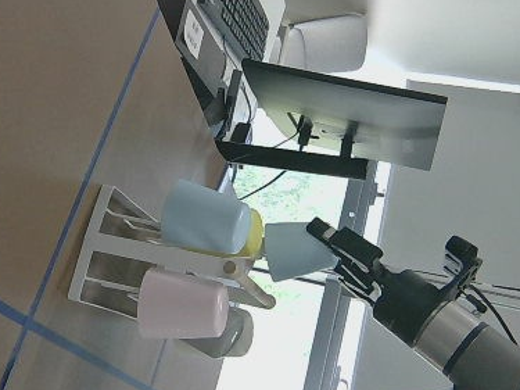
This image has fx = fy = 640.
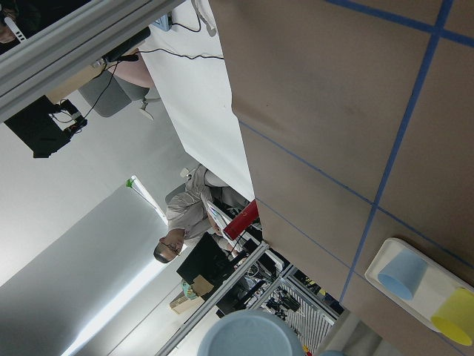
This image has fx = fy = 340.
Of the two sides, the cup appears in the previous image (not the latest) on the left.
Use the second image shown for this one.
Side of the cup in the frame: right.
